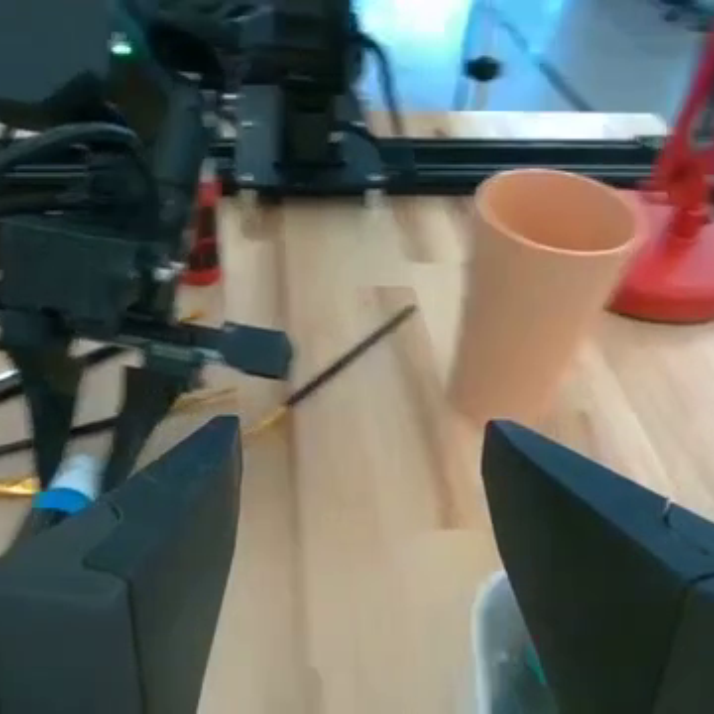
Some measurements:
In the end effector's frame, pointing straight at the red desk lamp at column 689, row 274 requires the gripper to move down.
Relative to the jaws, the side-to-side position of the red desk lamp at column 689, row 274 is 0.25 m to the right.
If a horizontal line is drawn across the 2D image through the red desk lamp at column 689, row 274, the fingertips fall below it.
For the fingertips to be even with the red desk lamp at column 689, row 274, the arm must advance 0.35 m.
